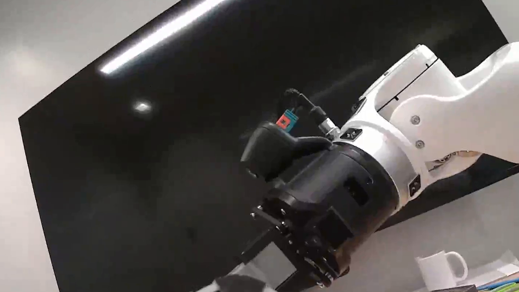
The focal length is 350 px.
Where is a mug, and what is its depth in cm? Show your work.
Location: (437, 273)
Opposite edges: (421, 276), (466, 264)
Span in pixels = sqrt((466 - 421)^2 + (276 - 264)^2) = 47 px
Physical span: about 11.9 cm
Depth = focal length * physical span / span in pixels = 350 * 11.9 / 47 = 88.6 cm
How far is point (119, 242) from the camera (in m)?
1.194
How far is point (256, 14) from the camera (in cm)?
106.9
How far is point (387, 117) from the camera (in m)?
0.282
